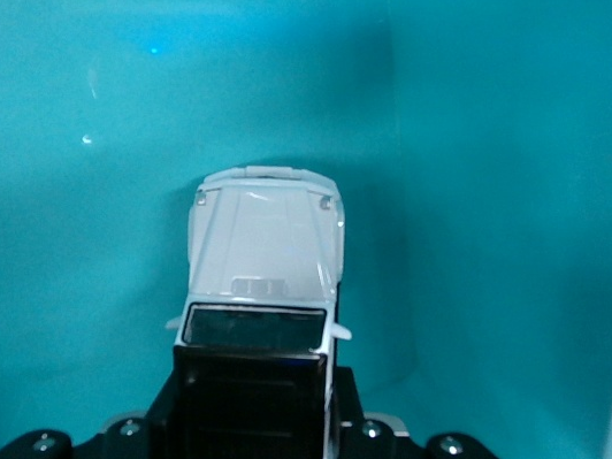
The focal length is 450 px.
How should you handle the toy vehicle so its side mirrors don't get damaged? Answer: Grip it gently by the sides of its body, keeping your jaws clear of the protruding mirrors.
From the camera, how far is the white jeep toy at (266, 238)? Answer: 13.9 cm
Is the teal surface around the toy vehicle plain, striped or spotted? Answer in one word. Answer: Plain
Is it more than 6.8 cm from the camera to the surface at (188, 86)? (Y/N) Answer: Y
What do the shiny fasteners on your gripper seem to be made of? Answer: Shiny metal
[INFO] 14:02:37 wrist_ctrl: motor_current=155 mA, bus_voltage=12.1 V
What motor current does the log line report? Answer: 155 mA
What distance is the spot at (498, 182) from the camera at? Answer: 13.9 cm
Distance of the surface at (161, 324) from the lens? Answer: 18.4 cm
